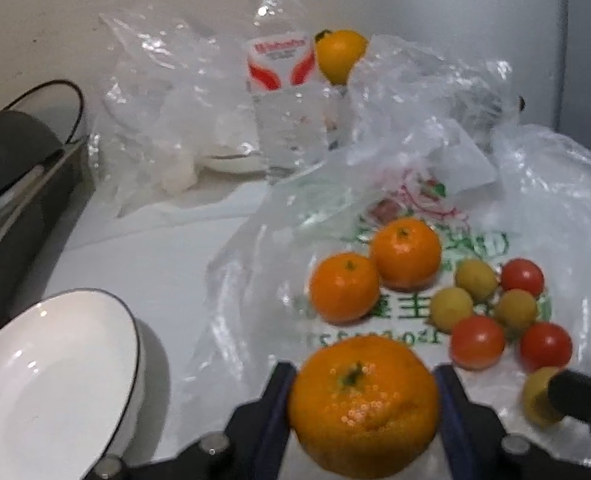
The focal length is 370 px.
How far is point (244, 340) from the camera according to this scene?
144 mm

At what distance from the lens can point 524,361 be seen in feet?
0.49

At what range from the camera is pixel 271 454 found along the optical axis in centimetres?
8.1

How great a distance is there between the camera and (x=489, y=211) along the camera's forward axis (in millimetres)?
260

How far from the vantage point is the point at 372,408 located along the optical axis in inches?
3.27

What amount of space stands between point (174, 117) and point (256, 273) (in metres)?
0.19

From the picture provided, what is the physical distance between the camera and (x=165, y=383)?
19.5 centimetres

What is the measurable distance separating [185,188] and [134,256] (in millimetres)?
125

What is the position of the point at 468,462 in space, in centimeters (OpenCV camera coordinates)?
(3.7, 4.9, 6.5)

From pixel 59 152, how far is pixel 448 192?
20.11 inches

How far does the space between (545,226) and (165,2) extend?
0.62 meters

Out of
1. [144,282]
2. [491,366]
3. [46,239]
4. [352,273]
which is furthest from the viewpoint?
[46,239]

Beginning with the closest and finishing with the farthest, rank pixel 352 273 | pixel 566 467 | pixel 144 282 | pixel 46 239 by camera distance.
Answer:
pixel 566 467 < pixel 352 273 < pixel 144 282 < pixel 46 239

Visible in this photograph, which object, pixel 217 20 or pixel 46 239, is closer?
pixel 46 239

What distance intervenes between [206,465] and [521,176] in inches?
11.01

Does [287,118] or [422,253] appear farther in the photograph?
[287,118]

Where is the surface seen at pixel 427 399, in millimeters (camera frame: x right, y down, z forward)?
(34, 42, 87)

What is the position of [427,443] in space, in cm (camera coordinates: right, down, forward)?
(3.4, 5.5, 8.5)

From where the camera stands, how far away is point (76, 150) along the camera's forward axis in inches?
18.84

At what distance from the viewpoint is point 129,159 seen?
0.38 meters

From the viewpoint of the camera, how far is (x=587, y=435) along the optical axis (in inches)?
4.47

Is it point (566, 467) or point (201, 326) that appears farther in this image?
point (201, 326)

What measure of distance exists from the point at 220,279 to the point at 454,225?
17.5cm
